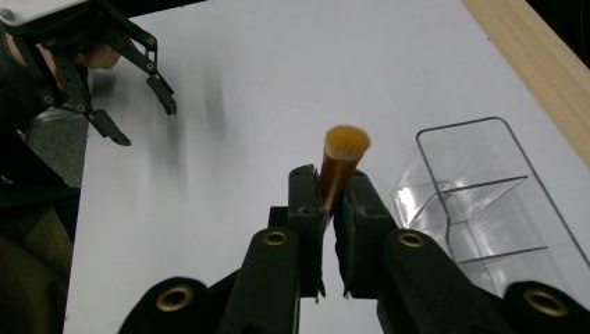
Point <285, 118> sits 34.4 cm from the camera.
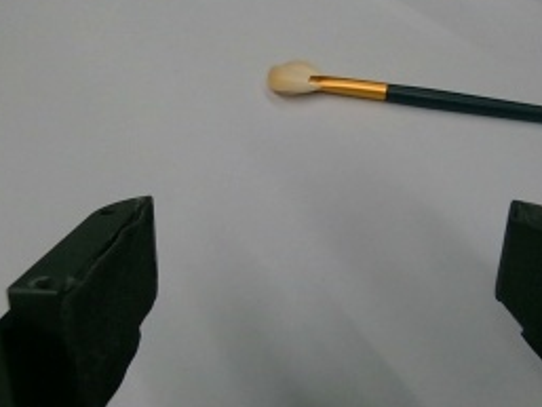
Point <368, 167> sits 18.3 cm from the camera.
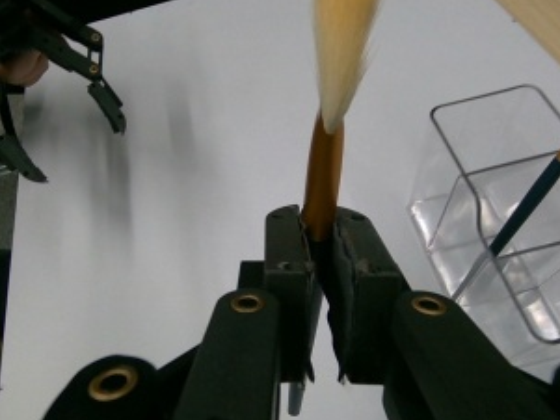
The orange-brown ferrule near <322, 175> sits 9.1 cm from the camera.
